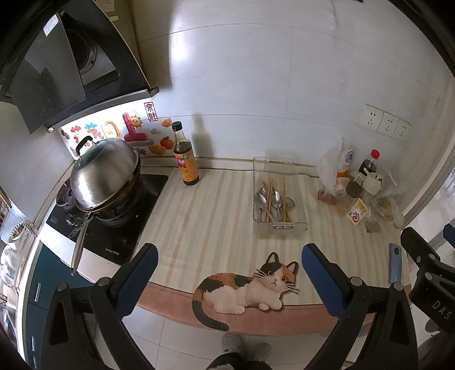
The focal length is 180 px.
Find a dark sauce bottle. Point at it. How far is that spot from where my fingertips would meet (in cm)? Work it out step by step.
Where the fingertips would meet: pixel (229, 239), depth ~ 13.1 cm
Dark sauce bottle: pixel (184, 154), depth ~ 53.0 cm
Ahead = object depth - fingertip depth = 53.0 - 13.1 = 39.9 cm
Right of the fingertips ~ -13.9 cm
Down from the fingertips ~ -15.5 cm
Straight-line distance = sqrt(ahead**2 + right**2 + down**2) = sqrt(39.9**2 + (-13.9)**2 + (-15.5)**2) = 45.0 cm
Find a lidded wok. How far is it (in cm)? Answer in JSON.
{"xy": [103, 172], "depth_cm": 41.1}
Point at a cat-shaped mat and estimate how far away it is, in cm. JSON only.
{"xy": [244, 286], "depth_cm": 40.4}
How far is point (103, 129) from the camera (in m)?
0.60
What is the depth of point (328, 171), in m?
0.50
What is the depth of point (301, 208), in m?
0.55
